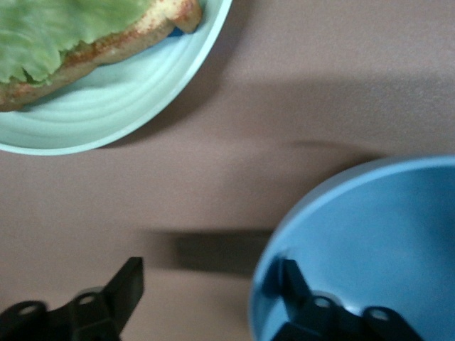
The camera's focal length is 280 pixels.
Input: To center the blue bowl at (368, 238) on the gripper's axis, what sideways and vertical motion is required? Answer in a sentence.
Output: The sideways and vertical offset from the gripper's axis to the blue bowl is 86 mm to the right and 28 mm up.
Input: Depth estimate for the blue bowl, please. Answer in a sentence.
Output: The distance from the camera to the blue bowl is 149 mm.
